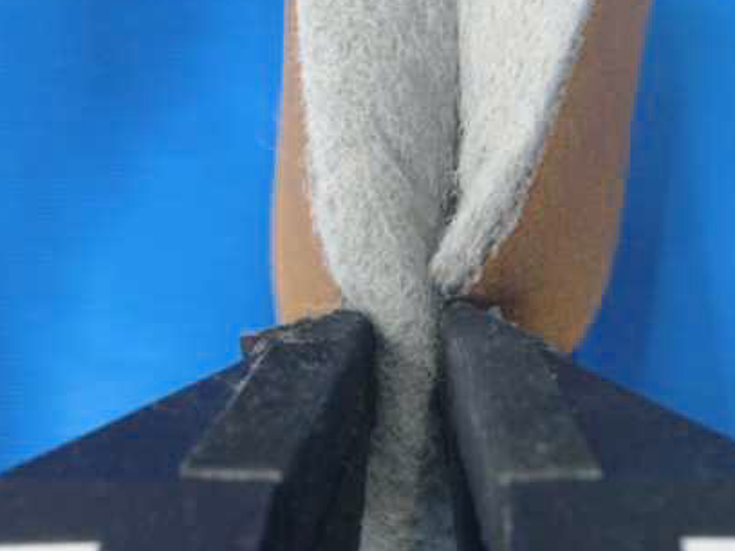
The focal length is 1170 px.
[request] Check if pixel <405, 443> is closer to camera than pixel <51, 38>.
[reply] Yep
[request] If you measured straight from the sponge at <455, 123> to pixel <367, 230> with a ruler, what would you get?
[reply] 0.9 inches
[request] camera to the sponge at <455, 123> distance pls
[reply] 6.4 inches
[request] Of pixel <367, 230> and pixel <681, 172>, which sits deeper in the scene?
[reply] Pixel <681, 172>
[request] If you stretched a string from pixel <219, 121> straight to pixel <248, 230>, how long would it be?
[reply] 0.7 inches
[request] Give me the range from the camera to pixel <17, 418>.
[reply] 7.4 inches
